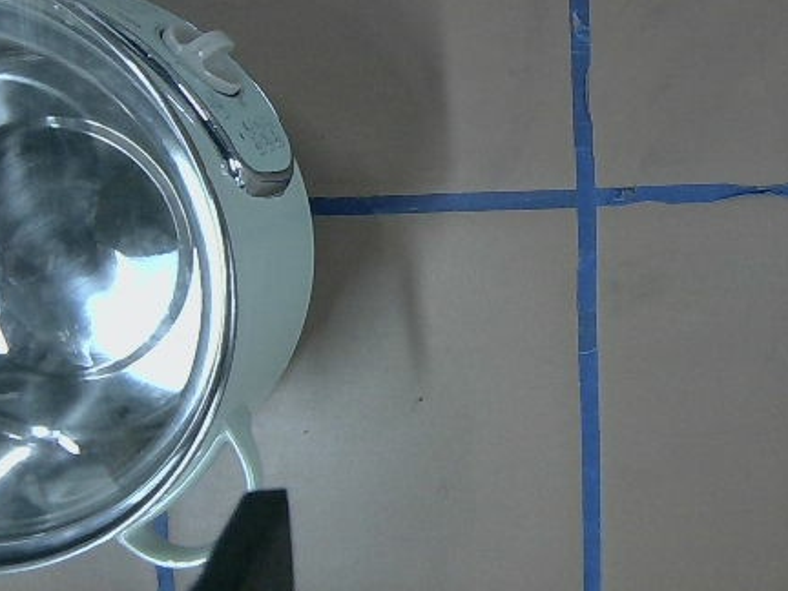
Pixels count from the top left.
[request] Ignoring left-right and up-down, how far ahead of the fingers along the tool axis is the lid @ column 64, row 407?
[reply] 10.0 in.
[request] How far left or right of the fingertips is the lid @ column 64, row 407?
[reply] Left: 8.6 in.
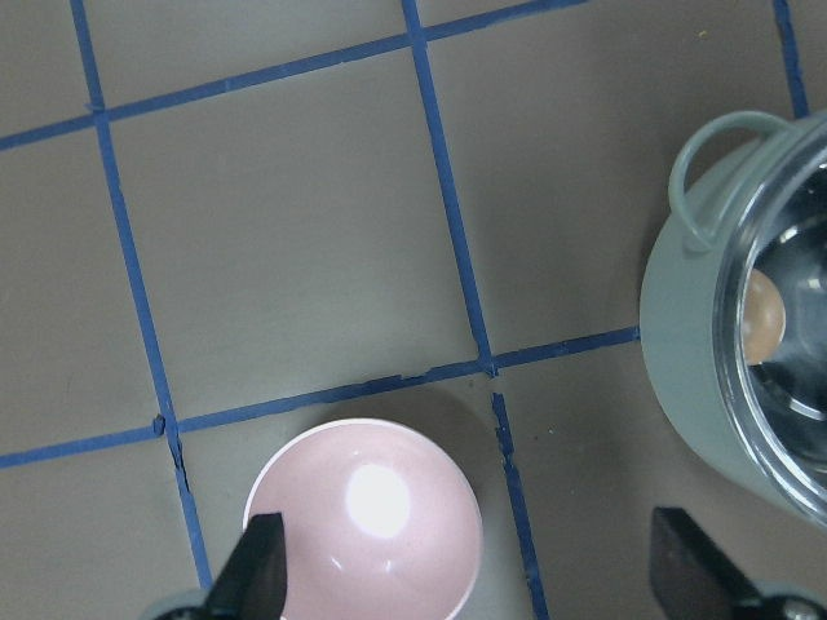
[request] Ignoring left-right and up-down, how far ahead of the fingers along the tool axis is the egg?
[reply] 8.7 in.
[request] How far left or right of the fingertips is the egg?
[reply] Right: 8.1 in.
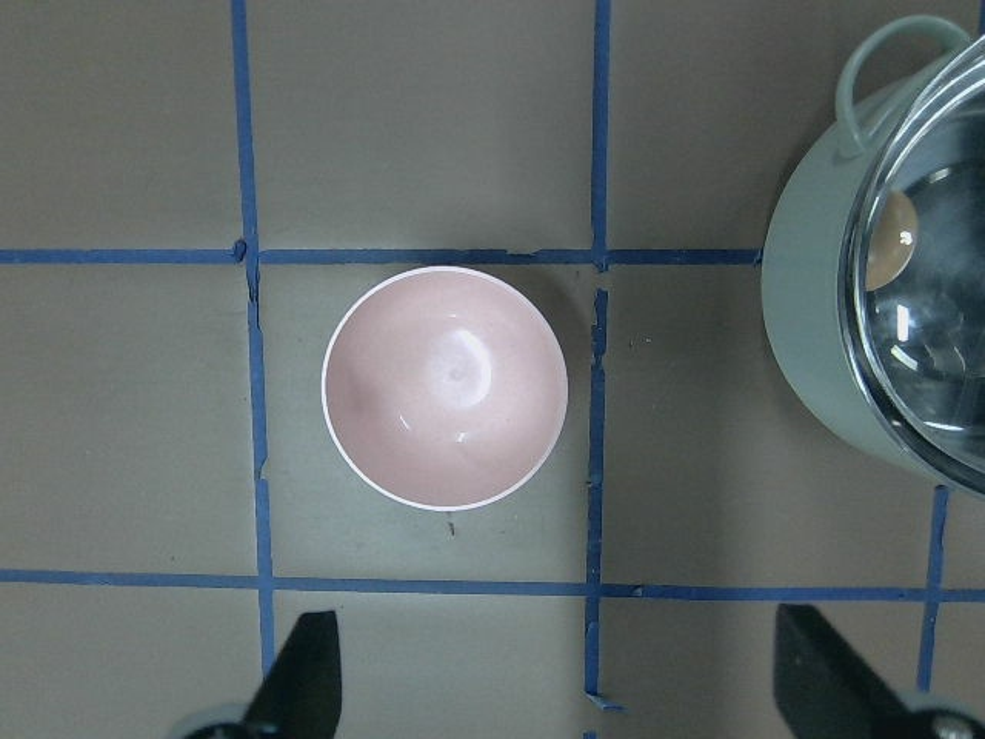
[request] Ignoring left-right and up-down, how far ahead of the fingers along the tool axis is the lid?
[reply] 11.3 in.
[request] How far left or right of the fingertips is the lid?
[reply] Right: 9.6 in.
